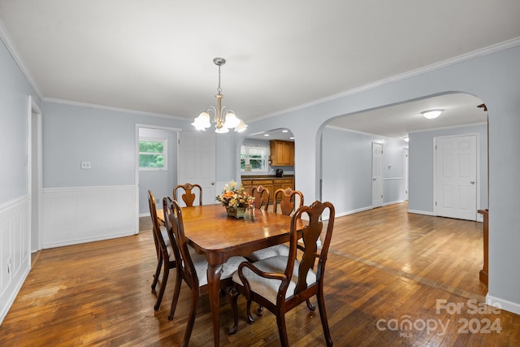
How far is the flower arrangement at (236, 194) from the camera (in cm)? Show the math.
Opposite edges: (215, 197), (252, 197)
Real size ≈ 36.4 cm
Apparent size = 252 − 215 = 37 px
Focal length ≈ 240 px
Distance from the camera = focal length × real size ÷ apparent size = 240 × 36.4 ÷ 37 = 236.1 cm
